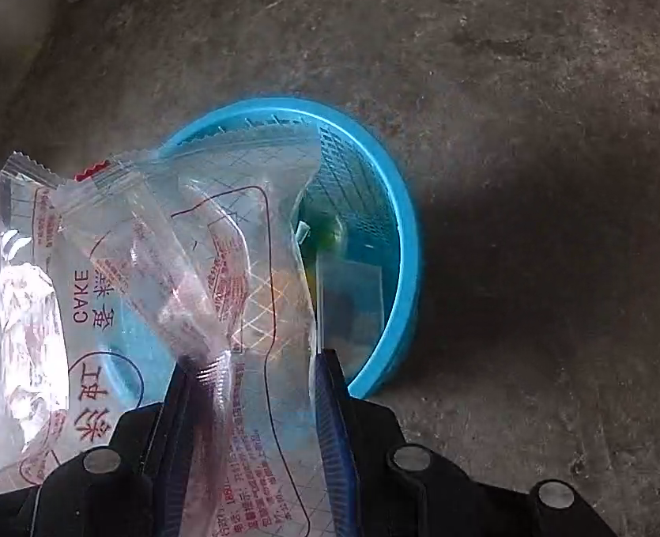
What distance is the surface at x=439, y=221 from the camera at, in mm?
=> About 506 mm.
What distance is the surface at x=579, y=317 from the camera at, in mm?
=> About 431 mm.
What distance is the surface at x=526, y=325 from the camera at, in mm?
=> About 449 mm.
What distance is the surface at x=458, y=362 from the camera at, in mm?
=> About 464 mm.
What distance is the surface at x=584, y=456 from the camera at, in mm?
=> About 397 mm.
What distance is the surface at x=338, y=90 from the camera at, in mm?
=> About 592 mm.
